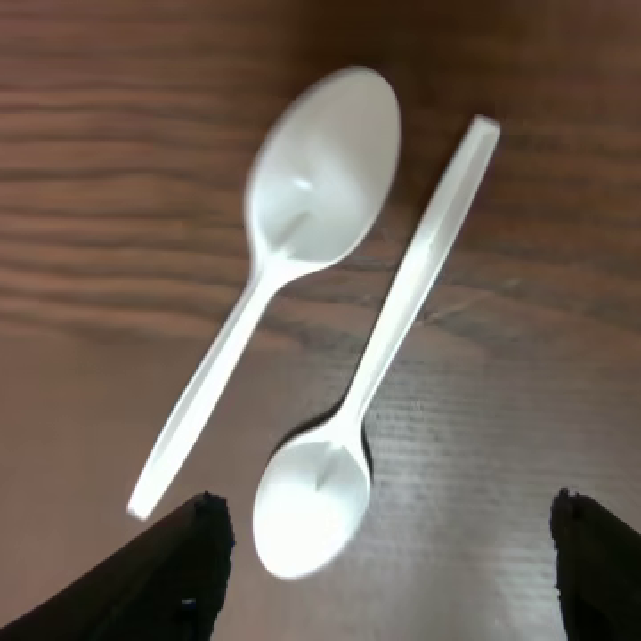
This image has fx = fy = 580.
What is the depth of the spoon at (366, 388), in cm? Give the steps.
True size ≈ 17.0 cm
Edge pixels: (274, 574), (497, 127)
Size in the image = √((497 − 274)² + (574 − 127)²) = 500 px
Distance from the camera = focal length × true size / size in the image = 580 × 17.0 / 500 = 19.7 cm
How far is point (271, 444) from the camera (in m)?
0.198
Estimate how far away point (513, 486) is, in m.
0.195
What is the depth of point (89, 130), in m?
0.179
